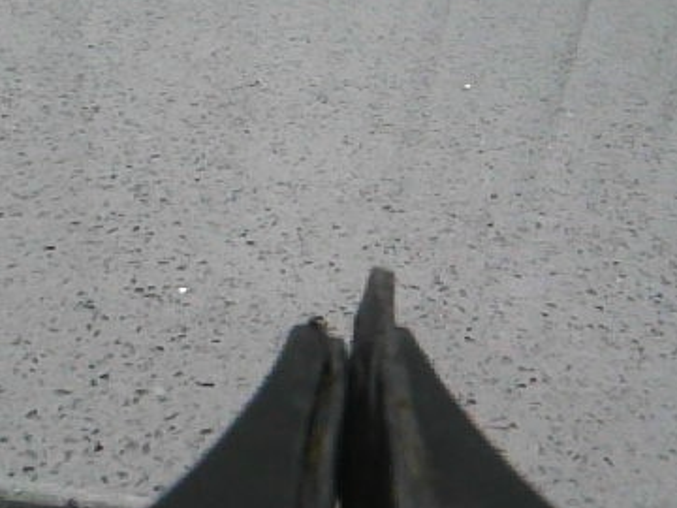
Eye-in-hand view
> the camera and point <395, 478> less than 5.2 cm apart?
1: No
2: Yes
1
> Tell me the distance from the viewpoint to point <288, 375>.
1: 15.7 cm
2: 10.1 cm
2
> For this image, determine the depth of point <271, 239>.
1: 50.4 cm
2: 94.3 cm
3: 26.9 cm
3
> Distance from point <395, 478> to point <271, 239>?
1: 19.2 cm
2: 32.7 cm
1
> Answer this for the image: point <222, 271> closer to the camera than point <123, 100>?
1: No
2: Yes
2
